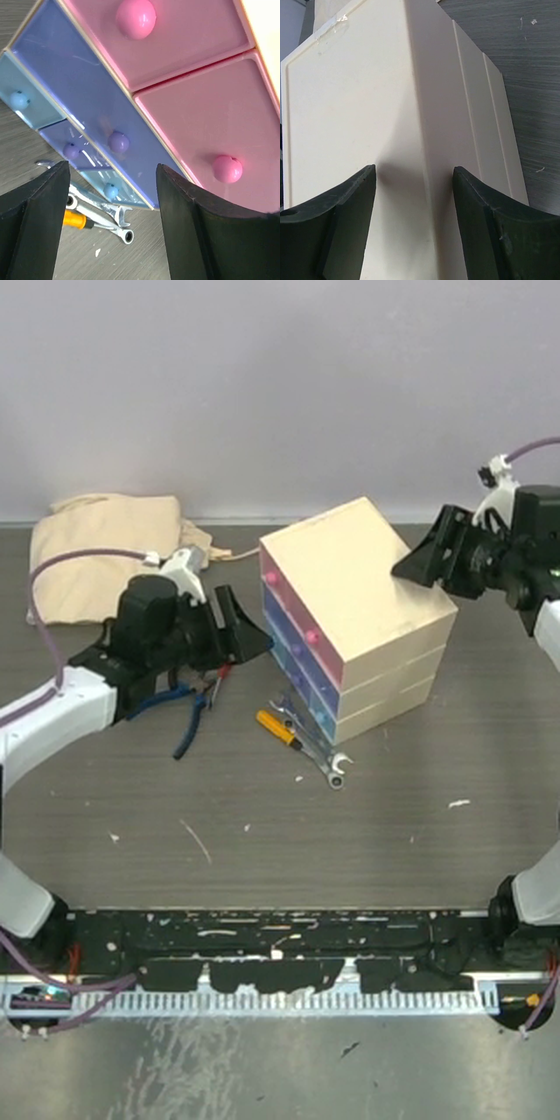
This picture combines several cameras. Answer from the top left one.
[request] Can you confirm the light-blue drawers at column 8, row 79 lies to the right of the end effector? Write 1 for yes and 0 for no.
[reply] 0
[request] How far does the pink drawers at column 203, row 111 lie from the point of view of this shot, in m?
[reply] 0.135 meters
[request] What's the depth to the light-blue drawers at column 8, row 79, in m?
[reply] 0.215 meters
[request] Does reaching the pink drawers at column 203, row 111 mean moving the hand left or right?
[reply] Right
